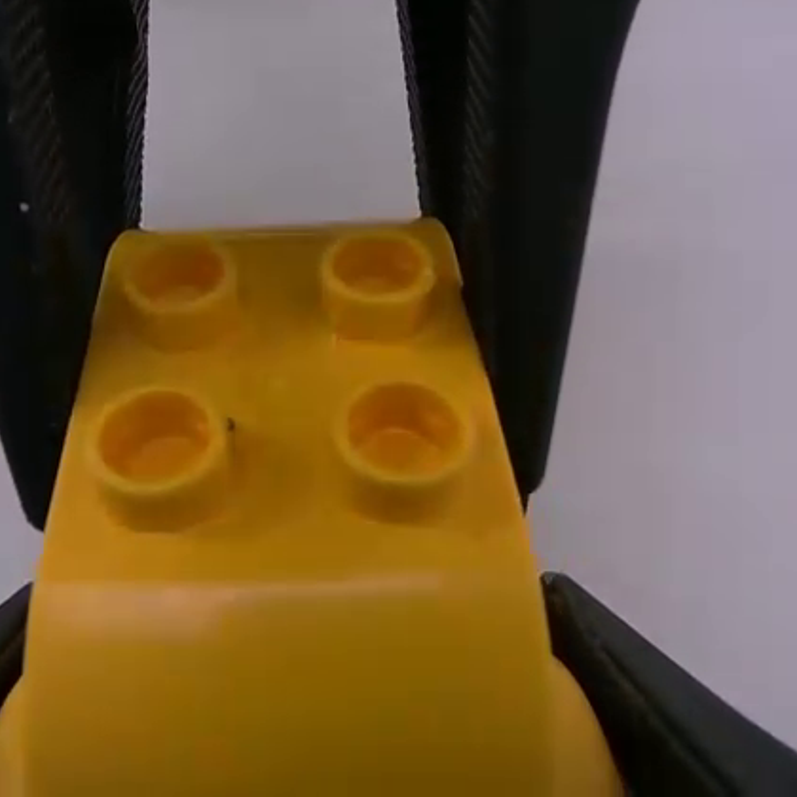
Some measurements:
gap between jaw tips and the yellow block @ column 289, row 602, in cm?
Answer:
4.5 centimeters.
